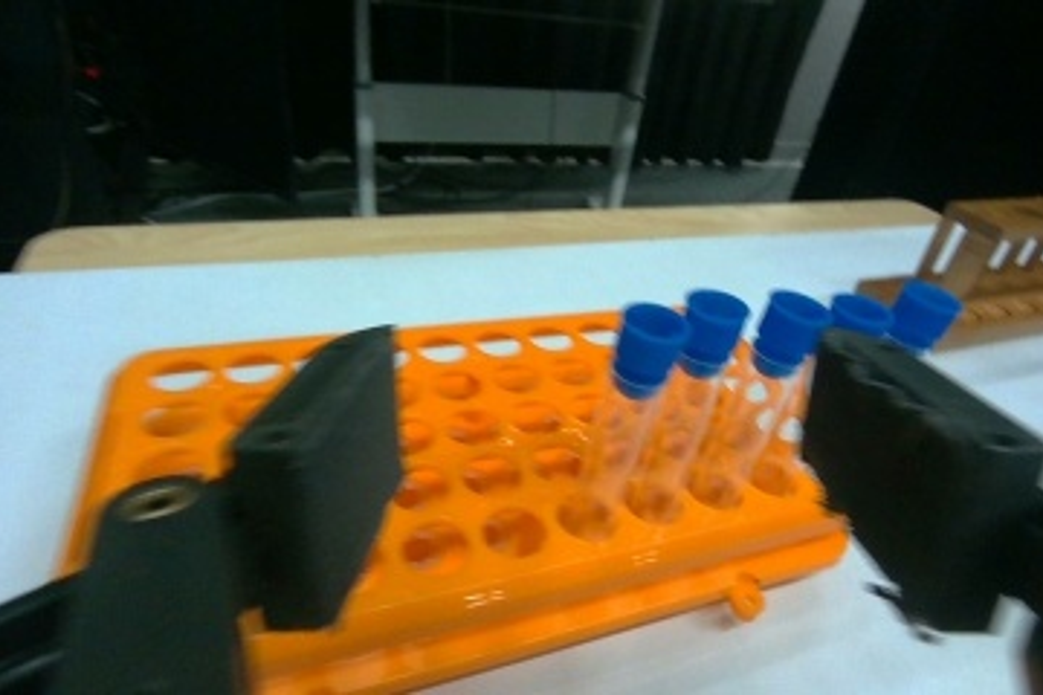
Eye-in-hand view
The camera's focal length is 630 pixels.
camera to the orange rack at <488, 589> distance pls
(in cm) A rough figure will do. Answer: 16 cm
What is the Euclidean distance between the blue-capped test tube at <795, 325> and the blue cap at <653, 334> in cm? A rough figure will do. Answer: 4 cm
